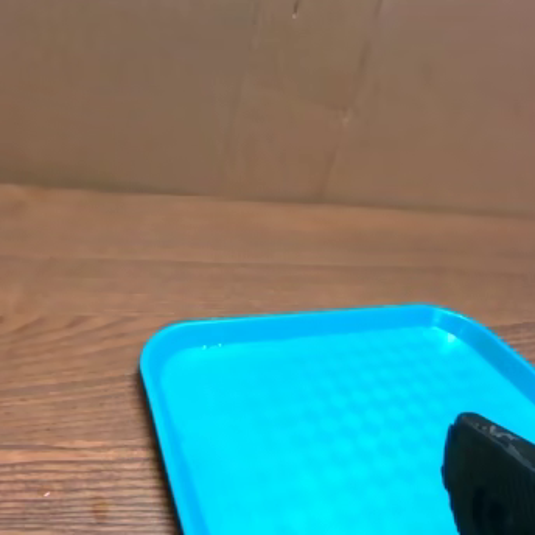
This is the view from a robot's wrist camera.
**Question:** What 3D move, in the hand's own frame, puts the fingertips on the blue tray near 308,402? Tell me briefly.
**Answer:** Go 7.4 cm right, 16.7 cm down and 19.4 cm forward.

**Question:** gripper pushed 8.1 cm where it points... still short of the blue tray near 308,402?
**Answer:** yes

